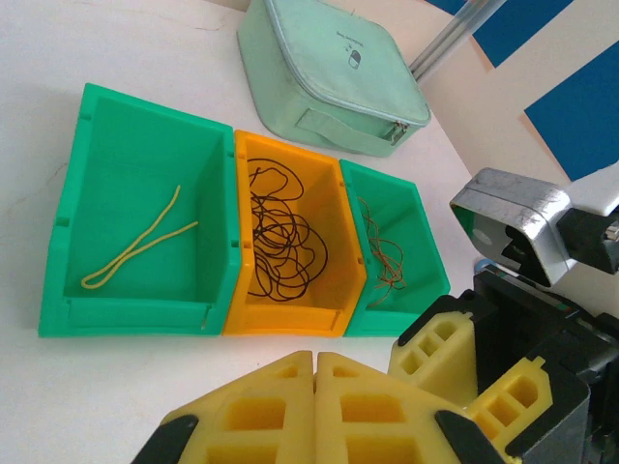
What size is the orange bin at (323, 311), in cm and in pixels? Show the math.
Real span ≈ 18.0 cm
Edges: (293, 334), (304, 150)
Span in the image = √((304 - 293)² + (334 - 150)²) = 184 px
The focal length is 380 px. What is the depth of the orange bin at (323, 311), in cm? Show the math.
Depth = focal length · real span / span in the image = 380 · 18.0 / 184 = 37.2 cm
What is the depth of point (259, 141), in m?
0.358
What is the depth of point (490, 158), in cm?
80.2
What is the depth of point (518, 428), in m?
0.137
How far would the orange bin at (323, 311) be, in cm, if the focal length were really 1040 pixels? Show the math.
Depth = focal length · real span / span in the image = 1040 · 18.0 / 184 = 101.7 cm
